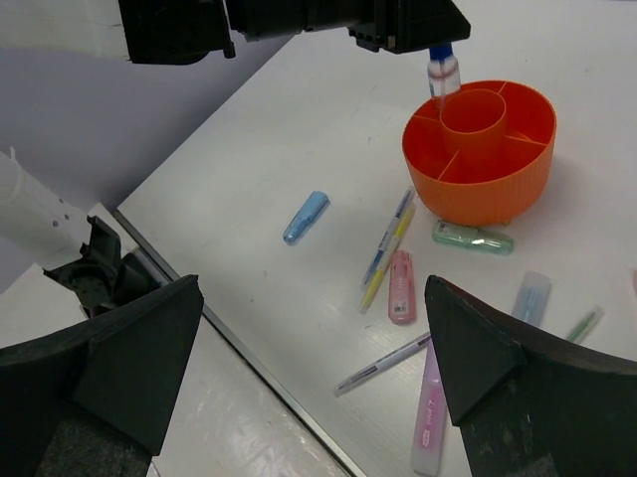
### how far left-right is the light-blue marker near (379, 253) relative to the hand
0.067 m to the right, approximately.

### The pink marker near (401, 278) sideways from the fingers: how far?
0.087 m to the right.

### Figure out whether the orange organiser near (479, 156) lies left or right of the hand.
Going by the photo, right.

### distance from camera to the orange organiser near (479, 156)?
Approximately 0.385 m.

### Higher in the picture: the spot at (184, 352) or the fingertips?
The fingertips are higher in the picture.

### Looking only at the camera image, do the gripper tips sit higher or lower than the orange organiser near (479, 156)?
The gripper tips are lower in the camera image.

